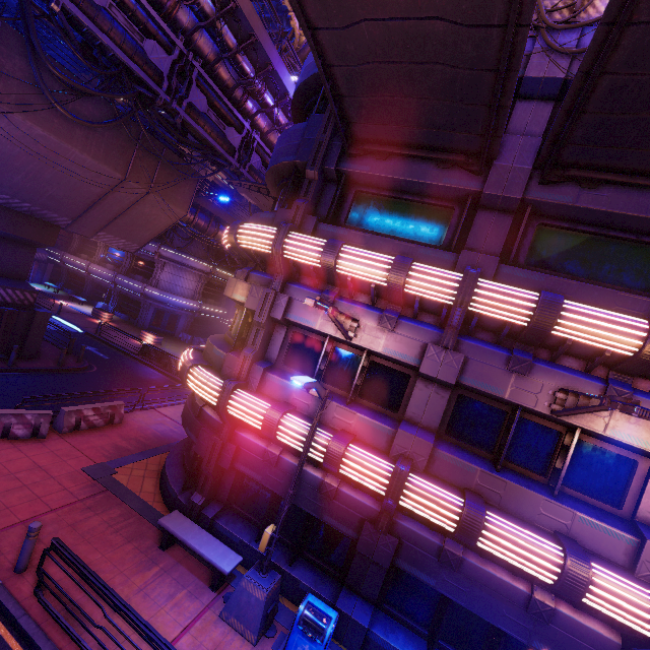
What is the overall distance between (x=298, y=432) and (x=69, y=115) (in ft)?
45.8

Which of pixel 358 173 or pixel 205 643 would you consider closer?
pixel 205 643

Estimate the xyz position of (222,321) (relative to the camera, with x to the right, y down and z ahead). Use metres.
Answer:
(-13.13, -0.46, 41.81)

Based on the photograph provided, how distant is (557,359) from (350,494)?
5.88m

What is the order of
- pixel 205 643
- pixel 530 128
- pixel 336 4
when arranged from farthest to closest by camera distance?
pixel 530 128
pixel 205 643
pixel 336 4

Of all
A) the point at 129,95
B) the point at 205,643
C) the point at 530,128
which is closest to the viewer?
the point at 205,643

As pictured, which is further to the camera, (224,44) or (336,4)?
(224,44)

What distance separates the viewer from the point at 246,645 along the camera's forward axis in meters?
7.21

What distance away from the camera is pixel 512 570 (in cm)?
716

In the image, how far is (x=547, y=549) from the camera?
6262 millimetres

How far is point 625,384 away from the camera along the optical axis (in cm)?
677

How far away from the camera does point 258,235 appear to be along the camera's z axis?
30.8ft

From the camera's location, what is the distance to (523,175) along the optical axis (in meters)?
7.74

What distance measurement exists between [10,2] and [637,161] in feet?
127

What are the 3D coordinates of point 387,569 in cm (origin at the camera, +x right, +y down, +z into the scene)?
(160, 625, 831)

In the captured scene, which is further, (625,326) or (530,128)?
(530,128)

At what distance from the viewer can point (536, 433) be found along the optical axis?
7.79 meters

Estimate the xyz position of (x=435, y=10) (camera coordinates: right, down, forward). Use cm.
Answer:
(176, -503, 520)

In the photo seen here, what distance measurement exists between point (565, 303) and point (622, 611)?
5.60 m

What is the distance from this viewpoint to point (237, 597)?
25.0ft

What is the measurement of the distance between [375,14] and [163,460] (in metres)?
14.9

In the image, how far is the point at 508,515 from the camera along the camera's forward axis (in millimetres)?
7062

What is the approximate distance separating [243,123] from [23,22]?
9390 millimetres
